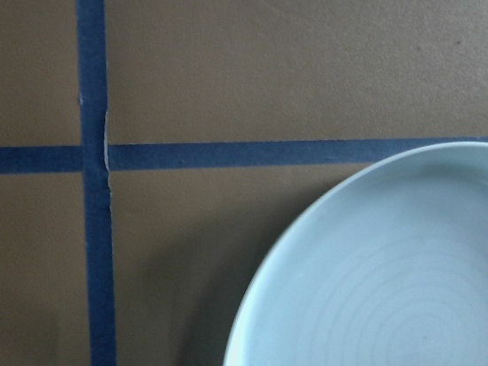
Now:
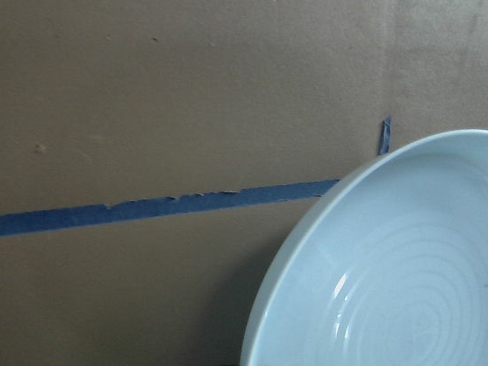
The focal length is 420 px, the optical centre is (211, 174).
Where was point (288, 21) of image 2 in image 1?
out of view
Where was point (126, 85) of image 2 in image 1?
out of view
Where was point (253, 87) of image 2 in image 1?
out of view
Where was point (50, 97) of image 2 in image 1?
out of view
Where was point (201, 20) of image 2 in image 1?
out of view
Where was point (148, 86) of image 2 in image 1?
out of view
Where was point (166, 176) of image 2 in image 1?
out of view
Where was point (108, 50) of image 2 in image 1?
out of view
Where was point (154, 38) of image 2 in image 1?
out of view
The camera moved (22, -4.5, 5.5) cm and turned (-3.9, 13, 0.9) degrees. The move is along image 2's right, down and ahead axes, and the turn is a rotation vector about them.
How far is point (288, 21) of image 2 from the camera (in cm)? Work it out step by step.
Same point in image 1: out of view, so can't triangulate
Estimated depth ≈ 21.9 cm
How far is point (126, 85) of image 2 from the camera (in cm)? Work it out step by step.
Same point in image 1: out of view, so can't triangulate
Estimated depth ≈ 19.3 cm
